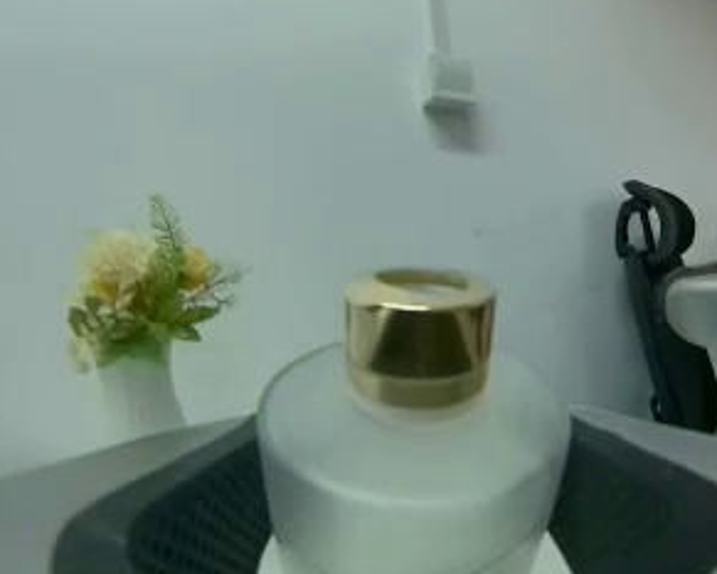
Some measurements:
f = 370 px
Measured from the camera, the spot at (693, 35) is 79.9 cm away.
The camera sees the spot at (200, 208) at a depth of 49.1 cm.
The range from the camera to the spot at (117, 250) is 27.2 cm.
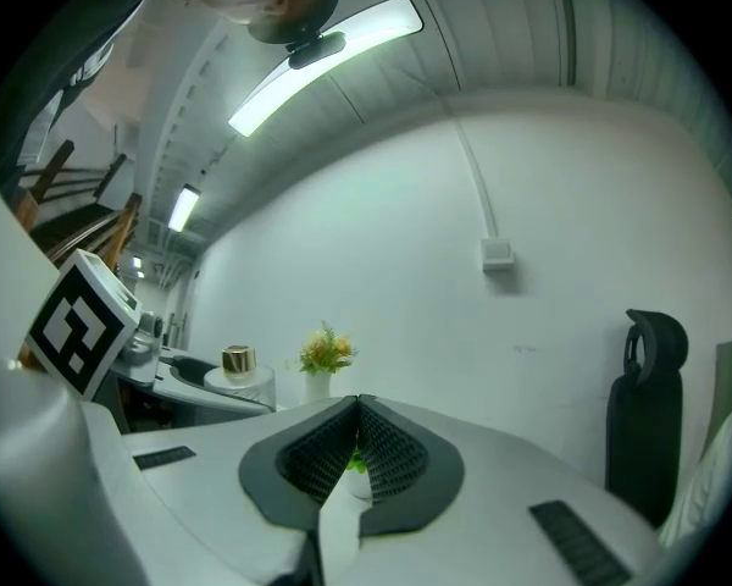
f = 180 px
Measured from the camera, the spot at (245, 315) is 104.4 cm away.
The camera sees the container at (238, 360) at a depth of 13.2 cm.
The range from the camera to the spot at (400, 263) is 61.8 cm.
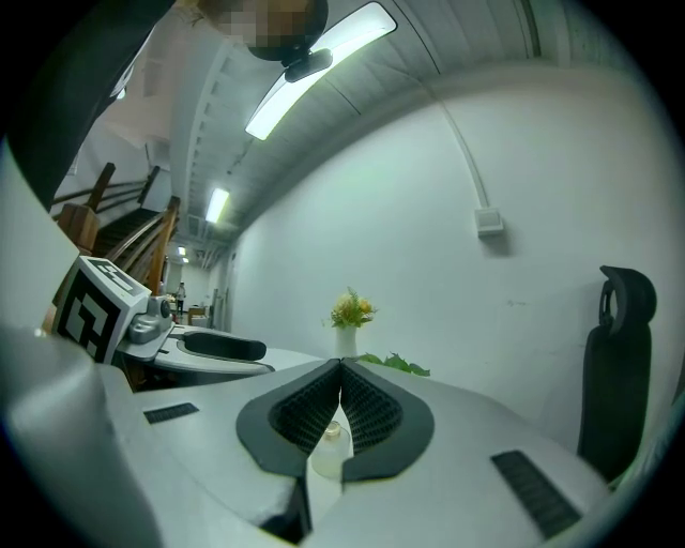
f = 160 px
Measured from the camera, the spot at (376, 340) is 62.2 cm away.
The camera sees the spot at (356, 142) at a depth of 92.6 cm.
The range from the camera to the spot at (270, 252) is 146.9 cm.
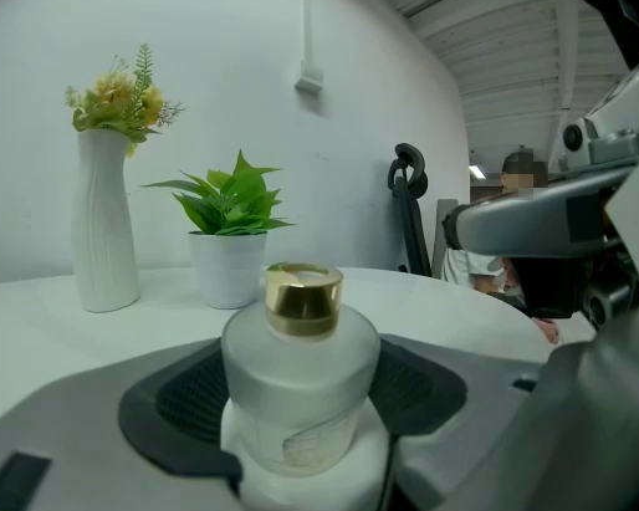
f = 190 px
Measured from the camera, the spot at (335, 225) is 62.5 cm away.
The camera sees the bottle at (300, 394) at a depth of 5.4 cm.
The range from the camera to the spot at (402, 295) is 31.2 cm.
